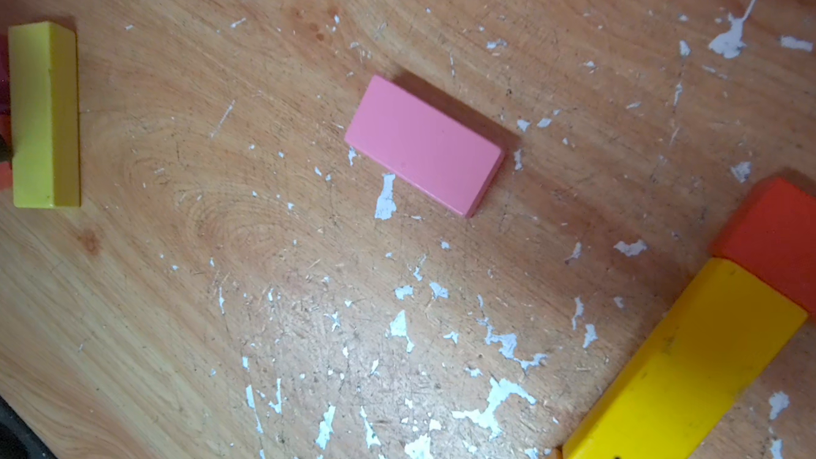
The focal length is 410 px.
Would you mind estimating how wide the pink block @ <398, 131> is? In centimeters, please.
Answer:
About 2.8 centimeters.
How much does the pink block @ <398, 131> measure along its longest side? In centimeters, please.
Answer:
About 6.1 centimeters.
